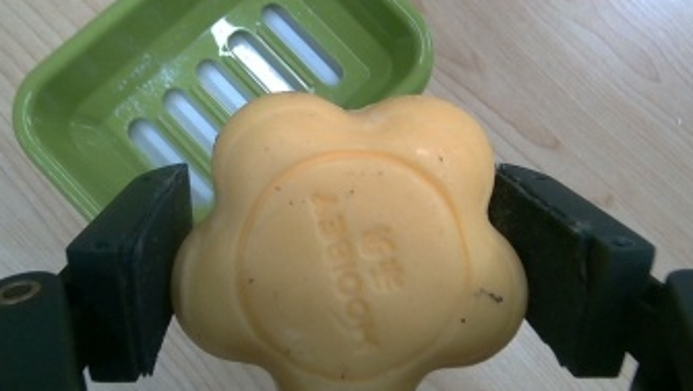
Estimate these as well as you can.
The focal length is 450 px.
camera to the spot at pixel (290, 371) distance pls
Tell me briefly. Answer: About 0.070 metres from the camera.
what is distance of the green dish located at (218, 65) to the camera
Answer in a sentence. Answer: That's 0.172 metres.
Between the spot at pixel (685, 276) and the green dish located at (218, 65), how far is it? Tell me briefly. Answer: Around 0.156 metres.
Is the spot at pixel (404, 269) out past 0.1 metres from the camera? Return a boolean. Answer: False
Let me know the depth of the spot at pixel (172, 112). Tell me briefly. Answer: Depth: 0.168 metres.
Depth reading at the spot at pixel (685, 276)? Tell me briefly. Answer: Somewhere near 0.068 metres.
